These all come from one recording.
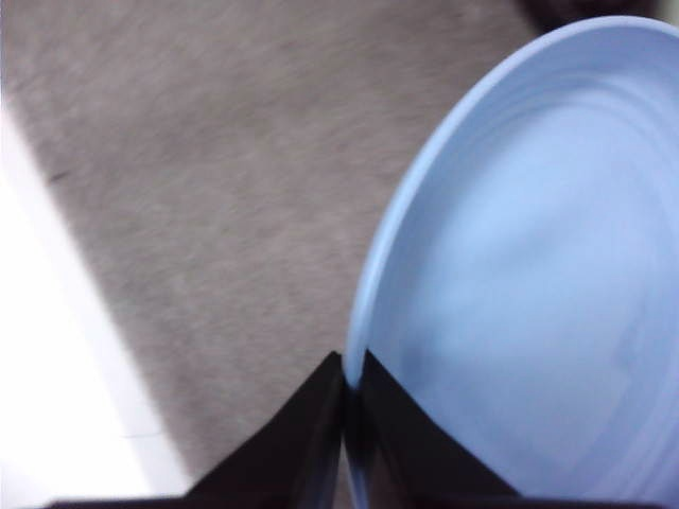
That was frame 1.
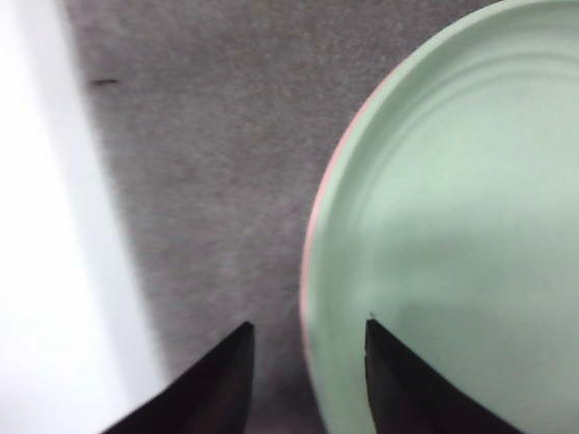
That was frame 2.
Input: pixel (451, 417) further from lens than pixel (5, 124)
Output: nope
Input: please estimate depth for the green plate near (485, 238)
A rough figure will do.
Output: Around 17 cm.
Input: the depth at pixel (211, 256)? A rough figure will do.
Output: The depth is 18 cm.
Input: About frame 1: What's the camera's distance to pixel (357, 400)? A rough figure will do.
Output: I'd say 10 cm.
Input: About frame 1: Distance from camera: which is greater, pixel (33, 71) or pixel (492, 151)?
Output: Pixel (33, 71) is further.
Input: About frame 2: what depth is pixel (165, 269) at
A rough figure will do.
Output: The camera is 18 cm from pixel (165, 269).
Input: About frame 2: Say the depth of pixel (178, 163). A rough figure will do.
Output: Pixel (178, 163) sits about 18 cm away.
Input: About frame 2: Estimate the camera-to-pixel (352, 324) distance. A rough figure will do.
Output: About 16 cm.
